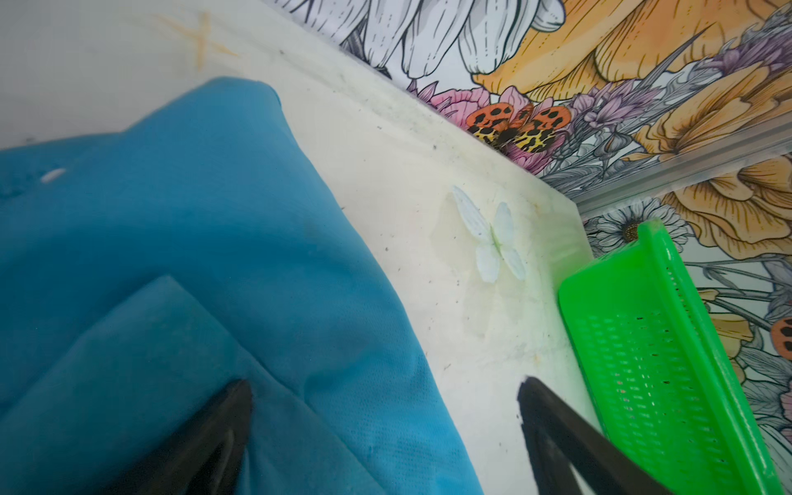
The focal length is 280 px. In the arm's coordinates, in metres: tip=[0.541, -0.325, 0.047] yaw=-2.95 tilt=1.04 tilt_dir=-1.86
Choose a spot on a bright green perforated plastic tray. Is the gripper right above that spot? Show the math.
Bright green perforated plastic tray: pixel (672, 408)
Going straight down, the gripper lands at: (330, 389)
Error right in the image: about 0.286 m
Error up in the image: about -0.022 m
Image right, in the arm's axes = (cos(yaw), sin(yaw)) = (cos(-2.95), sin(-2.95)) = (-0.982, -0.190)
Image up, in the arm's axes = (-sin(yaw), cos(yaw)) = (0.190, -0.982)
Move = error right * image right + error up * image up = 0.286 * (-0.982, -0.190) + (-0.022) * (0.190, -0.982) = (-0.285, -0.033) m
New position = tip + move = (0.541, -0.325) + (-0.285, -0.033) = (0.256, -0.358) m
Distance to move = sqrt((-0.285)^2 + (-0.033)^2) = 0.287 m
Lined up (within 0.02 m)? 0.287 >= 0.02, so no
